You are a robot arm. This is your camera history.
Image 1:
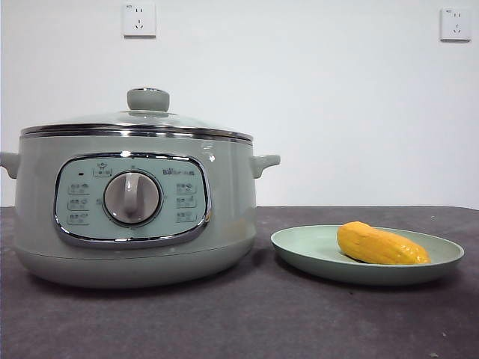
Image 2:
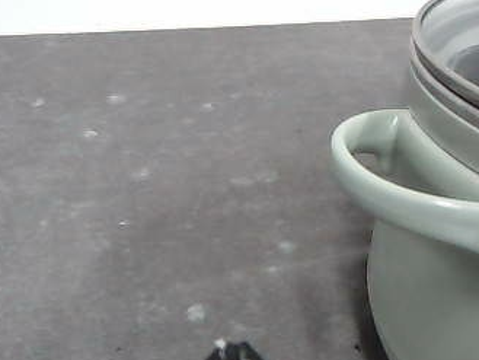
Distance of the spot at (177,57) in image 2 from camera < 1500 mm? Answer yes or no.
Yes.
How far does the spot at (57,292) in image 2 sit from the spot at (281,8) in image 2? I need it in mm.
514 mm.
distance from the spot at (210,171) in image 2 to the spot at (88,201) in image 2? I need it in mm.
86 mm.
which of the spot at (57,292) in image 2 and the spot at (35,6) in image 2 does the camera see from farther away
The spot at (35,6) in image 2.
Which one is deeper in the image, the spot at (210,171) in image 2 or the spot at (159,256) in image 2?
The spot at (210,171) in image 2.
